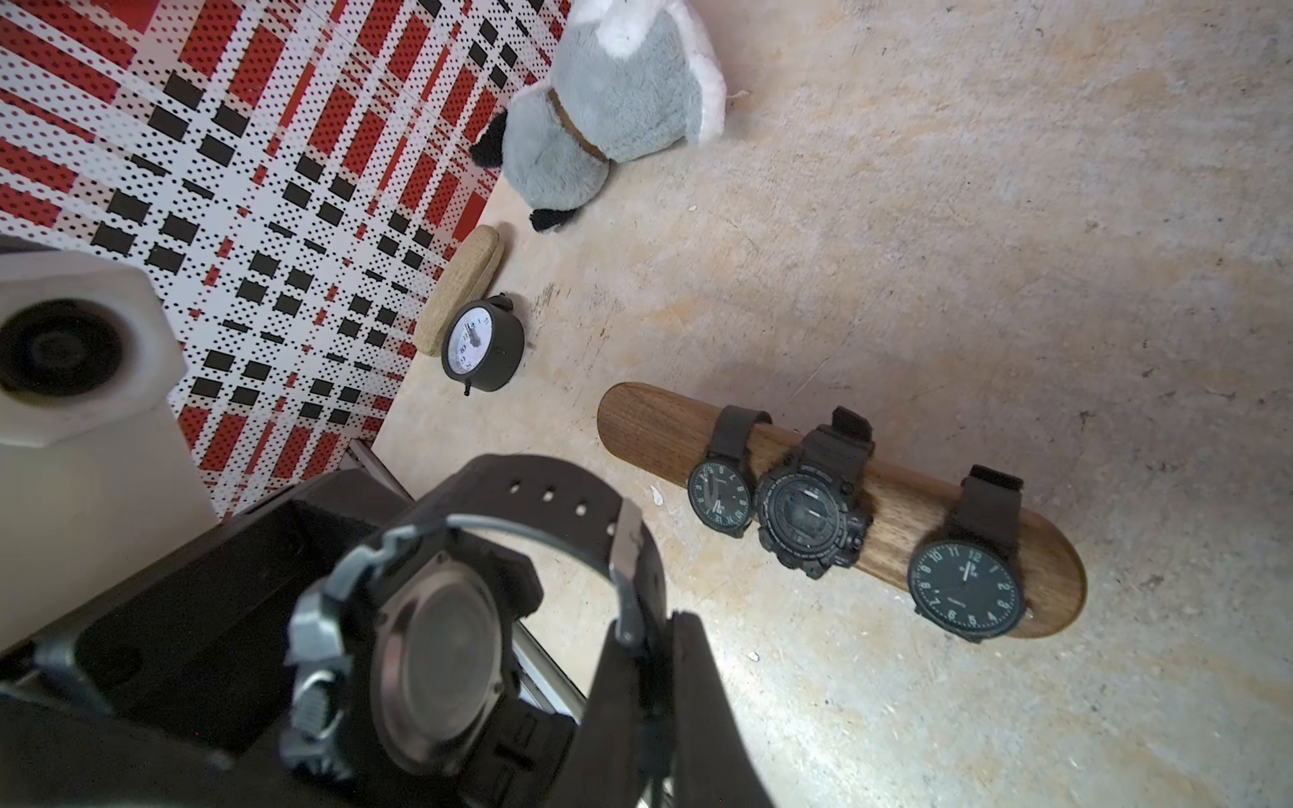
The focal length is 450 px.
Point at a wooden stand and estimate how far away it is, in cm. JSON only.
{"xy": [653, 425], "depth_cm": 28.5}
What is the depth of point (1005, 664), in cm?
24.1
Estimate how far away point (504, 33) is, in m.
0.591
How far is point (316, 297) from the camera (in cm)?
52.9
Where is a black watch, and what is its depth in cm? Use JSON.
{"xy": [815, 514], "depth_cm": 21.4}
